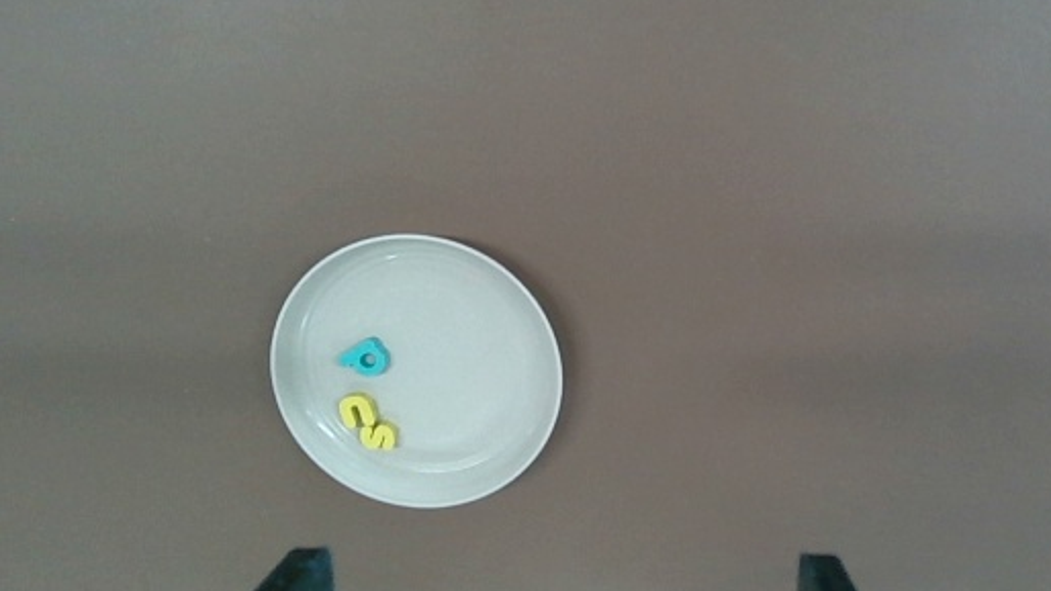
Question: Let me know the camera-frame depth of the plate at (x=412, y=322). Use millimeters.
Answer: 548 mm.

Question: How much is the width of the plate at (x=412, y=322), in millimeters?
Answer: 197 mm.

